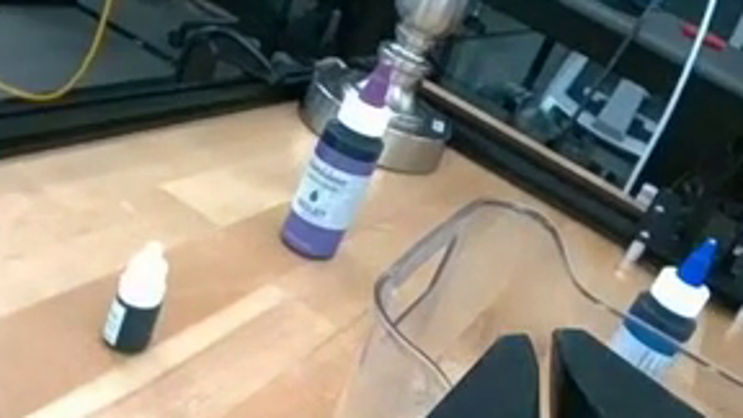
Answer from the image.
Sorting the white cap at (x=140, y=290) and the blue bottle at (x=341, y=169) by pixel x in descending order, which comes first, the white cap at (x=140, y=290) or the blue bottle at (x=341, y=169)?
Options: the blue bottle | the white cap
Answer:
the blue bottle
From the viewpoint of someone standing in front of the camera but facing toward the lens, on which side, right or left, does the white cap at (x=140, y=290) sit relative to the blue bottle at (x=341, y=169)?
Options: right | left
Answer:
right
